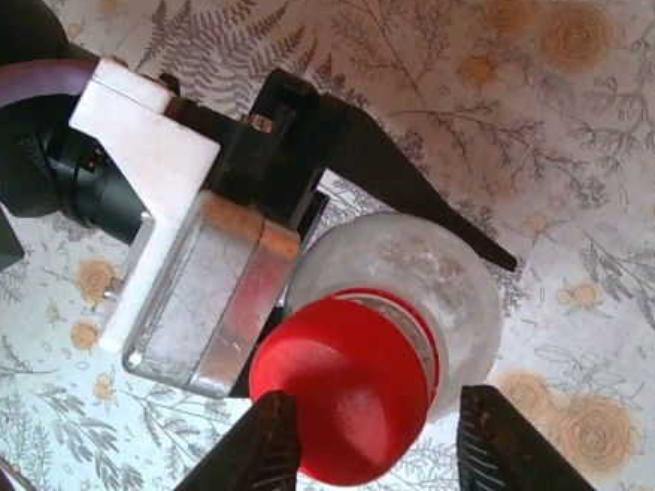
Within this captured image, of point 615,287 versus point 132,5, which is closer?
point 615,287

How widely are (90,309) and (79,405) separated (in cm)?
6.6

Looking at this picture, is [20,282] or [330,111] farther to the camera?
[20,282]

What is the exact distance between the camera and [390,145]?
180 mm

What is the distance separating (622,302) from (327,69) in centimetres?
21.5

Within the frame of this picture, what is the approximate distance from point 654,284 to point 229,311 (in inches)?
10.40

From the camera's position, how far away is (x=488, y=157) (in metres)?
0.32

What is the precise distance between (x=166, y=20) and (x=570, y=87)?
25.5cm

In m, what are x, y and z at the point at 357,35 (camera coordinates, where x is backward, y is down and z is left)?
(-0.341, -0.126, -0.018)

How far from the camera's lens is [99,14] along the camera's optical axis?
1.286ft

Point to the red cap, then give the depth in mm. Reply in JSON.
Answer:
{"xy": [345, 388], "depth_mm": 93}

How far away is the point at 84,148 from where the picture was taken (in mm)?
187

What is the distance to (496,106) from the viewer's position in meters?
0.32

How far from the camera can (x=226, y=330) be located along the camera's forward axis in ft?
0.41

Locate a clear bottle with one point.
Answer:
[449, 284]

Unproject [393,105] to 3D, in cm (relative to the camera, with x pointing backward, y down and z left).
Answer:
(-33.7, -8.2, -3.9)

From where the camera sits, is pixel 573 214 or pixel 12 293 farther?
pixel 12 293

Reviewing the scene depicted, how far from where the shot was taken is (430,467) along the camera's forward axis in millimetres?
340

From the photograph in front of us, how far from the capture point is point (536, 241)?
0.32 metres
